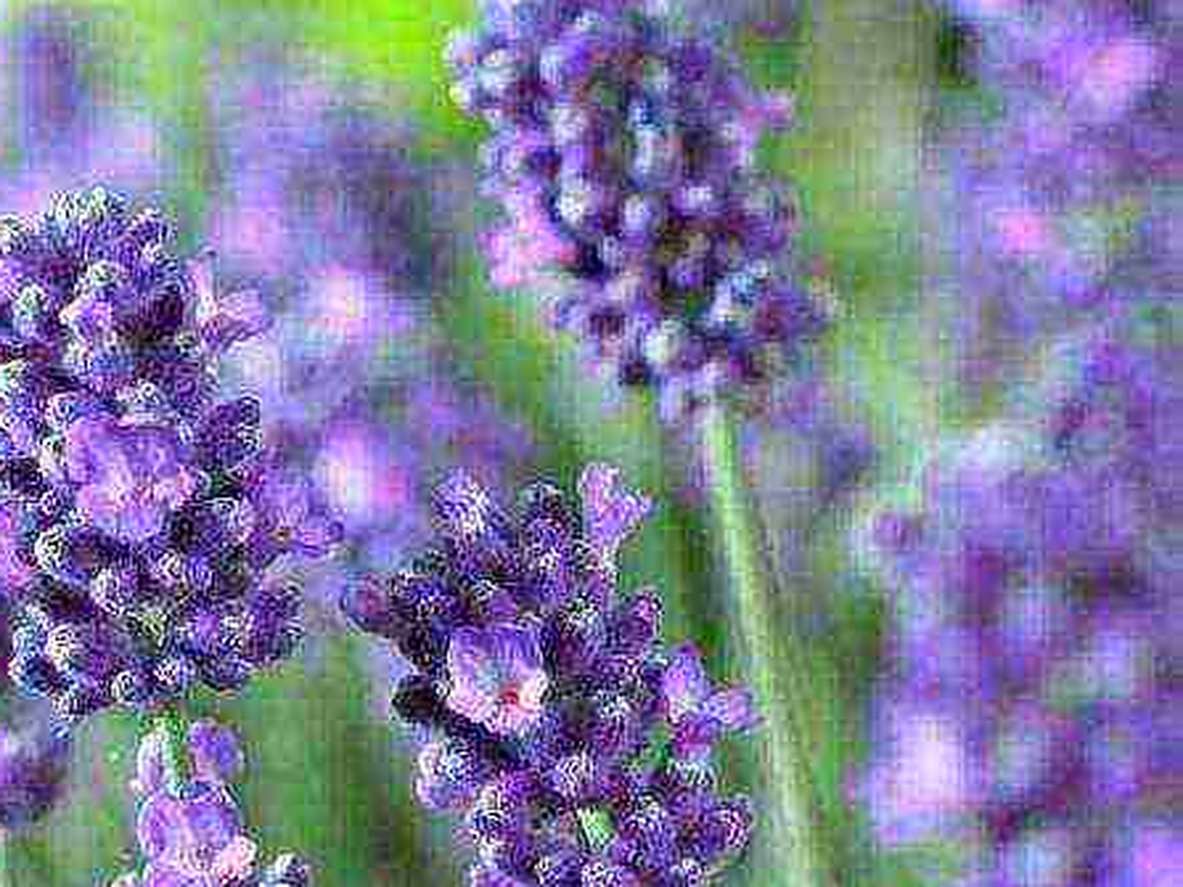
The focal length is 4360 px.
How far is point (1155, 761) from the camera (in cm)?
48.6
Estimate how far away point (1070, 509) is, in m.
0.488
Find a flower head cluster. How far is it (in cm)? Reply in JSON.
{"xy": [578, 774], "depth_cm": 31.0}
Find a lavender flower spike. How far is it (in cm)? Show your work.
Position in the image: (120, 462)
Opposite edges: (51, 207), (178, 695)
Span in the image = √((178 - 51)² + (695 - 207)²) = 504 px
Physical span ≈ 3.6 cm
Distance from the camera = focal length × physical span / span in the image = 4360 × 3.6 / 504 = 31.1 cm
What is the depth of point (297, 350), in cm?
46.8
